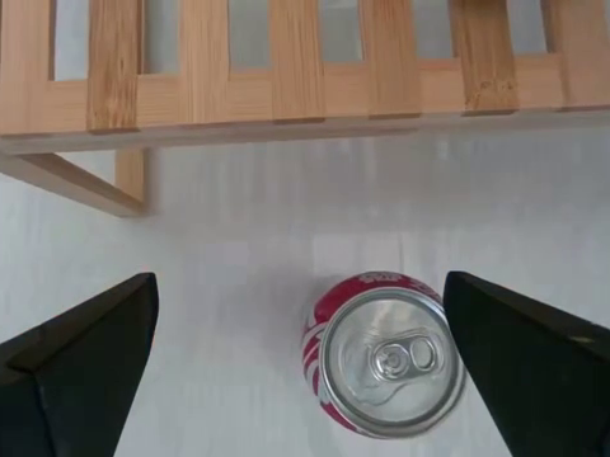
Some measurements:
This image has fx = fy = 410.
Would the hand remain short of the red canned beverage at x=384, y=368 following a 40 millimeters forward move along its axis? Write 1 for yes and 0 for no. 0
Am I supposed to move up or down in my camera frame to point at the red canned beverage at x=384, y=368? down
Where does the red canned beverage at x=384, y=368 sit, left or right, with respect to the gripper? right
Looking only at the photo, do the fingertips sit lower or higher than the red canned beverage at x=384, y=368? higher
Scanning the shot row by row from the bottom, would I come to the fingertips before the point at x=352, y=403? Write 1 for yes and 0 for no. 0
